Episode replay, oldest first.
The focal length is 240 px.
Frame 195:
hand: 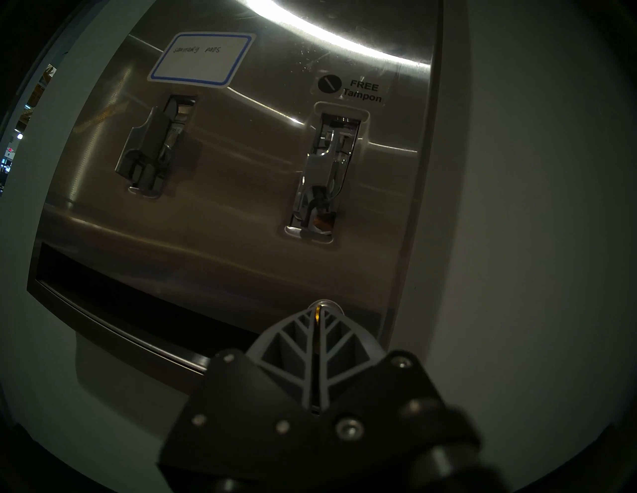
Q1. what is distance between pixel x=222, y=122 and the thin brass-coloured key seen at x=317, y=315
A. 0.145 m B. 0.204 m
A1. A.

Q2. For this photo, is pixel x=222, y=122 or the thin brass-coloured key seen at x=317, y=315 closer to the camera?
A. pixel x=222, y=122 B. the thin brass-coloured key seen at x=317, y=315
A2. B.

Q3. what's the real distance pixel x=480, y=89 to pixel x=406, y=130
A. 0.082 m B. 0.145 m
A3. B.

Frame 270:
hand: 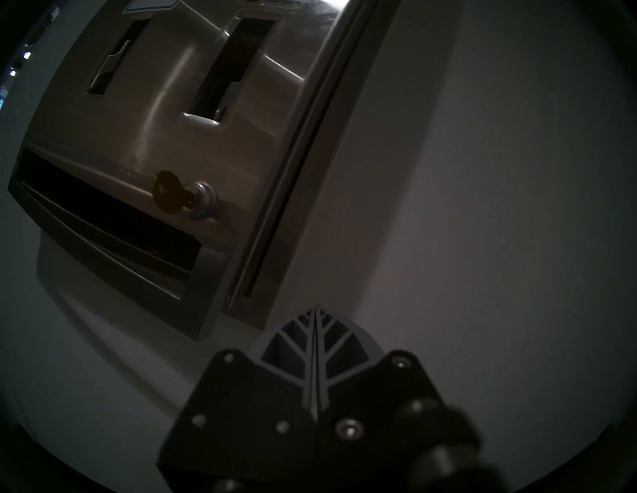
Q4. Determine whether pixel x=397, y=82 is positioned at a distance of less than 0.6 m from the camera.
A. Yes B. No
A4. A.

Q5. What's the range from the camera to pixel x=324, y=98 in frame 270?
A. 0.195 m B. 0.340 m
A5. A.

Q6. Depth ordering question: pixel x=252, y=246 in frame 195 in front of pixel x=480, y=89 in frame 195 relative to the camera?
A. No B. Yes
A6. B.

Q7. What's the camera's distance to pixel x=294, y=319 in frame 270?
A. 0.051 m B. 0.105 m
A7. B.

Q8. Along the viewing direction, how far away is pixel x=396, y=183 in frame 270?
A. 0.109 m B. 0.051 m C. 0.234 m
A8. C.

